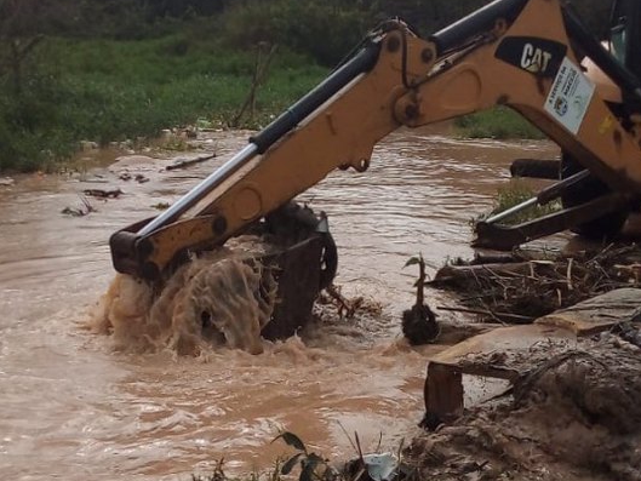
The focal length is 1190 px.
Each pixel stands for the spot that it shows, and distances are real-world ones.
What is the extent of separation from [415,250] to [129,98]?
1285cm

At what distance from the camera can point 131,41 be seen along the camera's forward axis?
126 ft

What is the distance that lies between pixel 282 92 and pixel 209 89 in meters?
1.67

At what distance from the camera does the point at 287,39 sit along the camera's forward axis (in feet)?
109

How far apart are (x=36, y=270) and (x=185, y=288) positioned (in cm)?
275

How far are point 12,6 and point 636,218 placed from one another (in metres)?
10.4

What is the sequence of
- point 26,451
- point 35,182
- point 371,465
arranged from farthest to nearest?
point 35,182, point 26,451, point 371,465

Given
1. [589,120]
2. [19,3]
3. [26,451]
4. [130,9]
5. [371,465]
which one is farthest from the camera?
[130,9]

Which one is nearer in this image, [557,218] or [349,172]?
[557,218]

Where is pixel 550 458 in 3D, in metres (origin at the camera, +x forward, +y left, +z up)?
(4.34, -0.85, -0.81)

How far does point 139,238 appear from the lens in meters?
6.06

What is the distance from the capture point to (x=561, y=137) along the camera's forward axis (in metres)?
7.44

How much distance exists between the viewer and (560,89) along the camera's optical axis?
7.20 m

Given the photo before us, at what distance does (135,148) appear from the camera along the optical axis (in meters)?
16.5

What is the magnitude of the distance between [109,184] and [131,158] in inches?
98.2

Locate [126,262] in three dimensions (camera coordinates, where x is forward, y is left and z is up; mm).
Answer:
(6130, 993, -112)

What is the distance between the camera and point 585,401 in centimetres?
441

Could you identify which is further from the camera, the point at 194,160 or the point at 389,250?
the point at 194,160

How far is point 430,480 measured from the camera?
4.13 meters

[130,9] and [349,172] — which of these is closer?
[349,172]

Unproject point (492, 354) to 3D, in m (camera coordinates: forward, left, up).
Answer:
(5.00, -0.73, -0.48)

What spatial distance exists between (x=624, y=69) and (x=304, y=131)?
2644mm

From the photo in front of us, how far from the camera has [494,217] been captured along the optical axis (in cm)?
892
